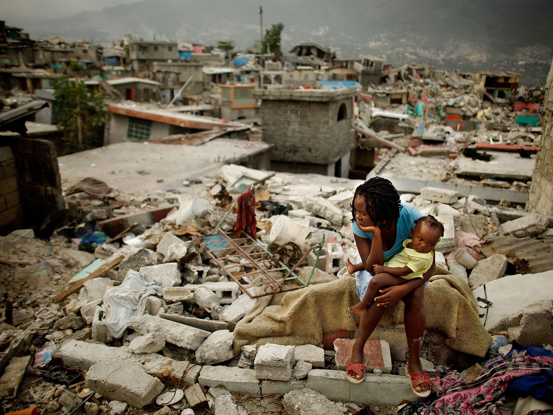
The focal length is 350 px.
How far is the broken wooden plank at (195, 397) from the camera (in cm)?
278.1
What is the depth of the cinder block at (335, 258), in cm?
395.7
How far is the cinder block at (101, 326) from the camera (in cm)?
339.8
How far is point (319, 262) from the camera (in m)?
4.12
